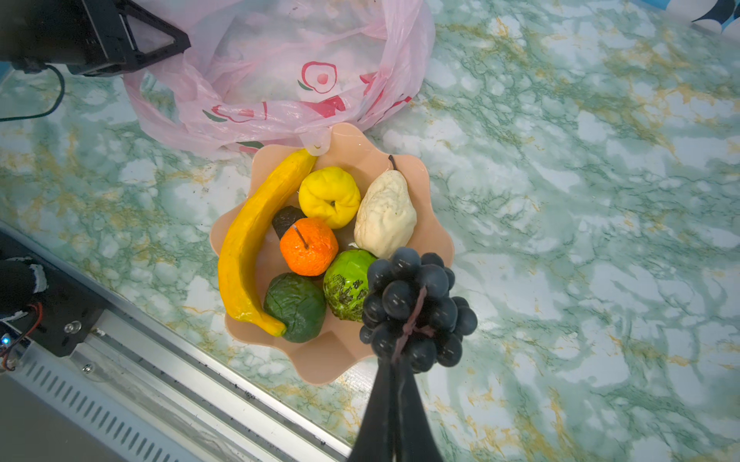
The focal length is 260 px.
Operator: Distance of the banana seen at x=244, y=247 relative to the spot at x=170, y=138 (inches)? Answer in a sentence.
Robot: Measured in 3D, the distance from the spot at x=170, y=138 to the banana seen at x=244, y=247 is 6.6 inches.
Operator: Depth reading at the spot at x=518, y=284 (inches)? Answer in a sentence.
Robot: The distance from the camera to the spot at x=518, y=284 is 12.9 inches.
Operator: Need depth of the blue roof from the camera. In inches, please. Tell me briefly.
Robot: I don't see any blue roof in this image.
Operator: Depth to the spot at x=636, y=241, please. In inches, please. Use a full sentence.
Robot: The camera's distance to the spot at x=636, y=241 comes out to 13.2 inches.
